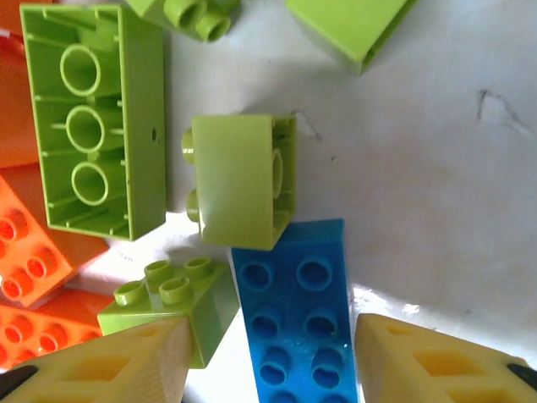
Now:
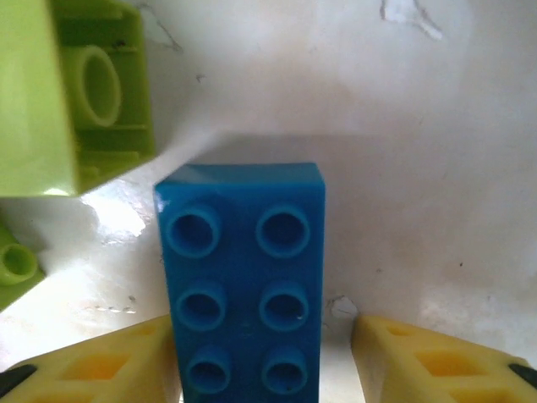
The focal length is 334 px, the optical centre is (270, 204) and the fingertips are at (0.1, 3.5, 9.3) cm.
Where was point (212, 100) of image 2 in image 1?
[340, 174]
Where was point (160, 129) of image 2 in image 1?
[300, 194]
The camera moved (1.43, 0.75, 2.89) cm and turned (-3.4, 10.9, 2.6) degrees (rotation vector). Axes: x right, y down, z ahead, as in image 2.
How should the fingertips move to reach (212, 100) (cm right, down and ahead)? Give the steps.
In image 1: (340, 174)
Lens distortion: small
Corrected for the turn = (340, 174) rotated by (3.4, -10.9, -2.6) degrees = (274, 153)
Shift in x = 274 - 212 = 62 px
Pixels from centre = 274 - 270 = 4 px
Depth = (focal length × move right - pixels from centre × move ahead) / shift = (334 × 1.43 - 4 × 2.89) / 62 = (477.62 - 11.56) / 62 = 466.06 / 62 = 7.5 cm
Right of the camera = (x - centre x) × depth / focal length = (212 - 270) × 7.5 / 334 = -1.3 cm
Down from the camera = (y - centre y) × depth / focal length = (100 - 204) × 7.5 / 334 = -2.3 cm
Offset = (right, down, depth) - fingertips = (-1.3, -2.3, 7.5) - (0.1, 3.5, 9.3) = (-1.4, -5.8, -1.8) cm
Would closing now pinch that exact spot? no
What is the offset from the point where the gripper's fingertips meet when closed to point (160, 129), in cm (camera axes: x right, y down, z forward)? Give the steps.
In image 1: (300, 194)
Lens distortion: small
Corrected for the turn = (300, 194) rotated by (3.4, -10.9, -2.6) degrees = (235, 174)
Shift in x = 235 - 160 = 75 px
Pixels from centre = 235 - 270 = -35 px
Depth = (focal length × move right - pixels from centre × move ahead) / shift = (334 × 1.43 - (-35) × 2.89) / 75 = (477.62 - (-101.15)) / 75 = 578.77 / 75 = 7.7 cm
Right of the camera = (x - centre x) × depth / focal length = (160 - 270) × 7.7 / 334 = -2.5 cm
Down from the camera = (y - centre y) × depth / focal length = (129 - 204) × 7.7 / 334 = -1.7 cm
Offset = (right, down, depth) - fingertips = (-2.5, -1.7, 7.7) - (0.1, 3.5, 9.3) = (-2.6, -5.2, -1.6) cm
Would closing now pinch that exact spot? no
